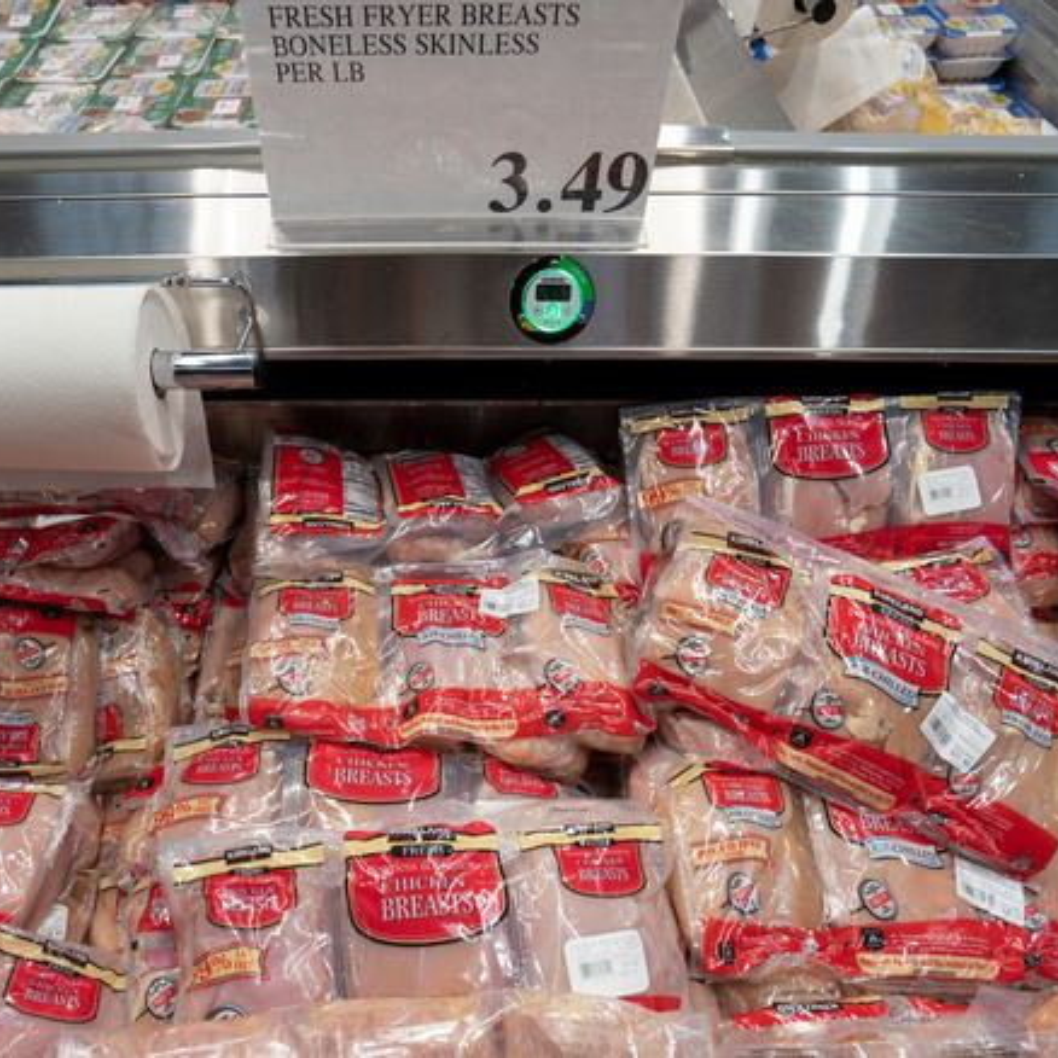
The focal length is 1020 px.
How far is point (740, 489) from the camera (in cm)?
87.2
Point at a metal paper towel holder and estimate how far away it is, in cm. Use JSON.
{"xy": [165, 361], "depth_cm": 69.9}
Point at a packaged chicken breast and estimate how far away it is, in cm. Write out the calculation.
Position in the image: (733, 863)
Edges: (660, 747), (786, 977)
Span in pixels = √((786 - 660)² + (977 - 747)²) = 262 px
True span ≈ 19.0 cm
Distance from the camera = focal length × true span / span in pixels = 1020 × 19.0 / 262 = 74.0 cm
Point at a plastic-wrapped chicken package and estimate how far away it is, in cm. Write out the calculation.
Position in the image: (1013, 747)
Edges: (986, 861), (1037, 641)
Span in pixels = √((1037 - 986)² + (861 - 641)²) = 226 px
True span ≈ 16.8 cm
Distance from the camera = focal length × true span / span in pixels = 1020 × 16.8 / 226 = 75.8 cm
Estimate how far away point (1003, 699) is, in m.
0.764
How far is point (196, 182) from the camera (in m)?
0.802
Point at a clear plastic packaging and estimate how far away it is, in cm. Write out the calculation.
Position in the image: (254, 921)
Edges: (237, 1015), (269, 829)
Span in pixels = √((269 - 237)² + (1015 - 829)²) = 189 px
True span ≈ 13.0 cm
Distance from the camera = focal length × true span / span in pixels = 1020 × 13.0 / 189 = 70.2 cm
